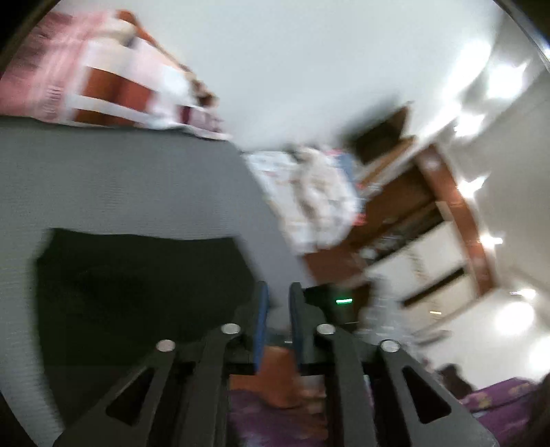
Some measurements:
The camera sees pixel (x=426, y=170) at a depth of 279 cm.
From where the picture was taken, pixel (x=339, y=210) is about 104 cm away.
In camera coordinates, pixel (x=173, y=232) has a depth of 33 cm.
In the real scene, pixel (x=211, y=321) and pixel (x=446, y=141) are separated by 410 cm, point to point.
The distance between the lens and pixel (x=446, y=141) is 247 cm.
The camera is separated from pixel (x=399, y=127) by 127 cm.
distance from pixel (x=375, y=200) to pixel (x=426, y=170) is roughly 111 cm
The camera is separated from pixel (x=211, y=321) by 29 cm.
